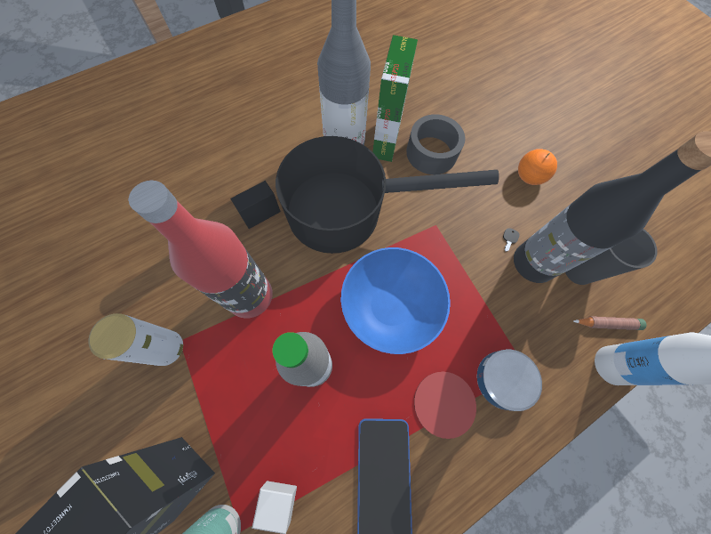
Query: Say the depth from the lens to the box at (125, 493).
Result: 310 millimeters
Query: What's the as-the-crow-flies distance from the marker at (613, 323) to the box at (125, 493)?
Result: 671 millimeters
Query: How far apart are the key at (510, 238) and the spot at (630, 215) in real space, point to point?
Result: 222 millimeters
